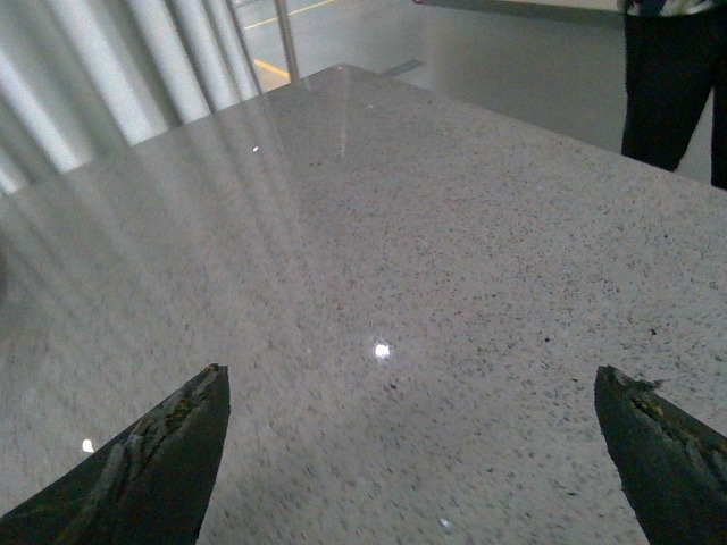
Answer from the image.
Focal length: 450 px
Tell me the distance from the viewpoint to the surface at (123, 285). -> 40.5 cm
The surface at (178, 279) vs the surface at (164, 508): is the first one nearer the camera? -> no
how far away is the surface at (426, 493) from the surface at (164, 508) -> 16.2 cm
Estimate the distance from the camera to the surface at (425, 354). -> 27.8 cm
